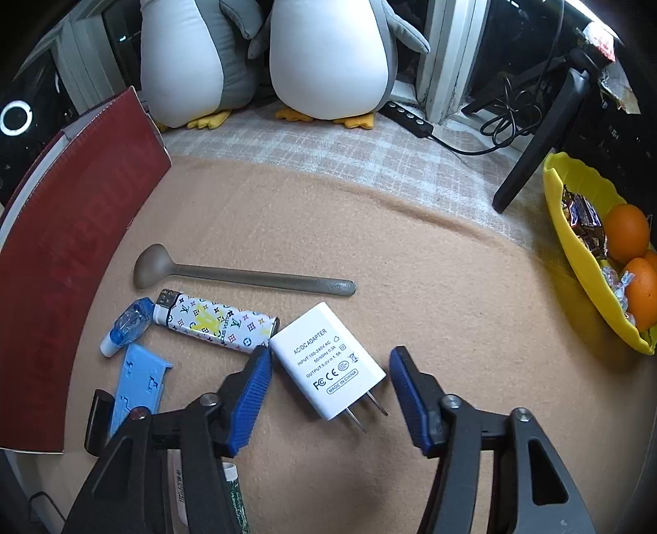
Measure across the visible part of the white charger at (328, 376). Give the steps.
Real size ≈ 3.4 cm
Edges: (304, 395), (365, 349)
Apparent size = √((365 − 304)² + (395 − 349)²) = 76 px
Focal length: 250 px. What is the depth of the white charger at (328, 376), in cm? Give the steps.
Distance = focal length × real size ÷ apparent size = 250 × 3.4 ÷ 76 = 11.2 cm
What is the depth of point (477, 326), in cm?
13.9
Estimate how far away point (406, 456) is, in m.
0.110
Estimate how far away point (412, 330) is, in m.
0.139
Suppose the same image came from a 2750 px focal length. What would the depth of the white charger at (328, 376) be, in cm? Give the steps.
Distance = focal length × real size ÷ apparent size = 2750 × 3.4 ÷ 76 = 123.0 cm
